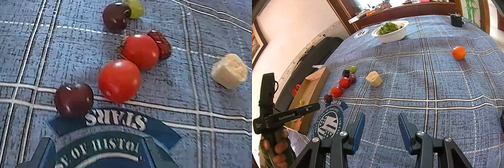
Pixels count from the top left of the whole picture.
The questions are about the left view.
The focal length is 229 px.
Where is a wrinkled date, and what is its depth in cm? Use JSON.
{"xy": [161, 43], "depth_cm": 20.2}
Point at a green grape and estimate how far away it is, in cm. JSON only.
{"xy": [133, 6], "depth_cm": 22.5}
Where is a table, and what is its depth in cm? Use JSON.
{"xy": [236, 148], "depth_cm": 18.0}
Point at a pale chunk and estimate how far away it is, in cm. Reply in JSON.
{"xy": [229, 70], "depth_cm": 19.3}
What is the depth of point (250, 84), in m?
0.22
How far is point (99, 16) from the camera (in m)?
0.23
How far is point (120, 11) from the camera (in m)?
0.21
